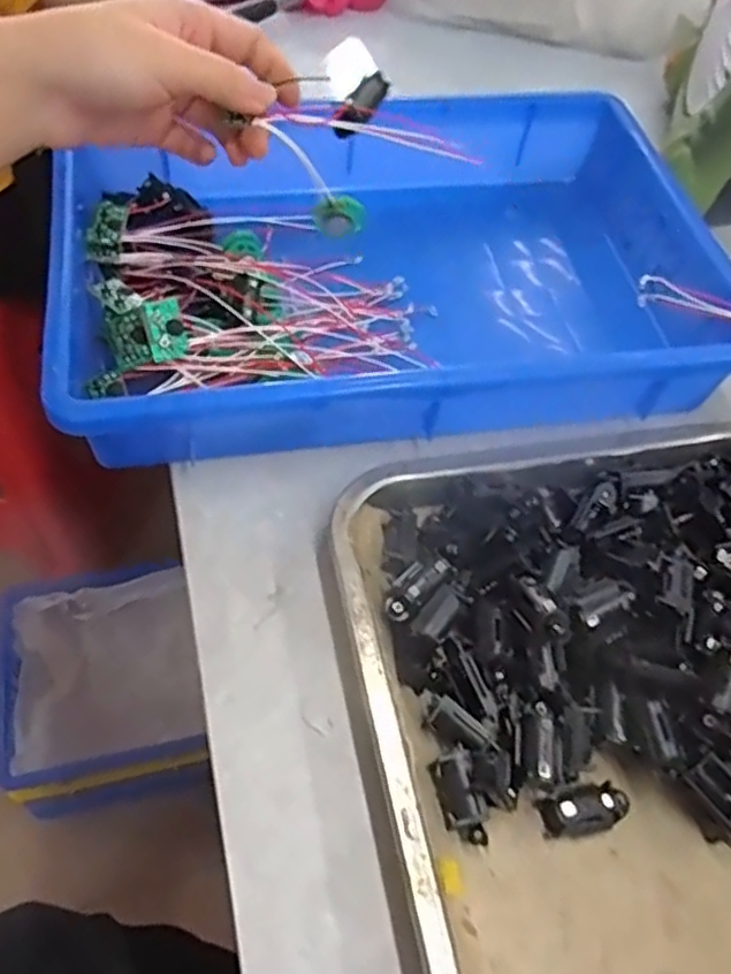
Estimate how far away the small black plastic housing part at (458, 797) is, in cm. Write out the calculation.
Opposite edges: (454, 748), (480, 846)
Physical size ≈ 4.0 cm
Apparent size = sqrt((480 - 454)^2 + (846 - 748)^2) = 101 px
Focal length ≈ 750 px
Depth = focal length * physical size / apparent size = 750 * 4.0 / 101 = 29.7 cm
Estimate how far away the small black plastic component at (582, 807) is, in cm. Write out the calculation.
Opposite edges: (540, 819), (629, 801)
Physical size ≈ 3.6 cm
Apparent size = sqrt((629 - 540)^2 + (819 - 801)^2) = 91 px
Depth = focal length * physical size / apparent size = 750 * 3.6 / 91 = 29.7 cm
